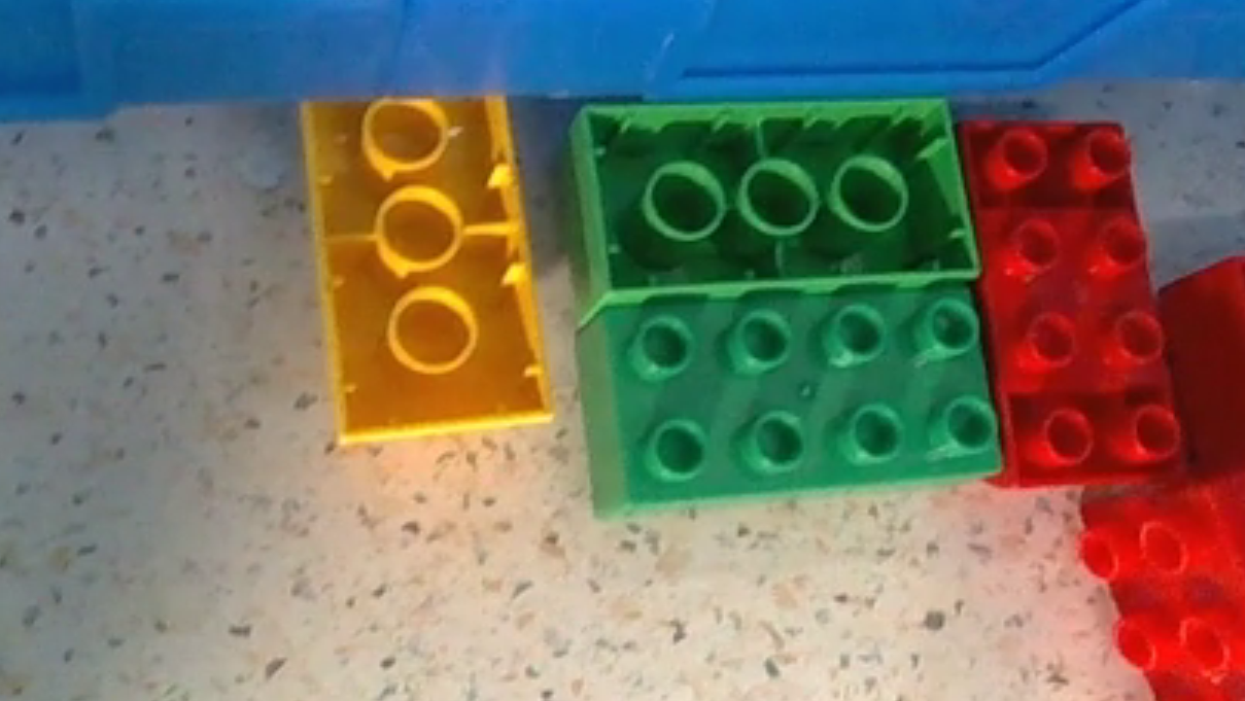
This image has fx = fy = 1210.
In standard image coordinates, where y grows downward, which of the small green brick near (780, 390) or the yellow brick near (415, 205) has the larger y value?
the small green brick

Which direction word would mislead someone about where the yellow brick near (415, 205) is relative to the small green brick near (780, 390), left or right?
right

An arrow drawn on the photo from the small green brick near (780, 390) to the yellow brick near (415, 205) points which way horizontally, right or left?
left

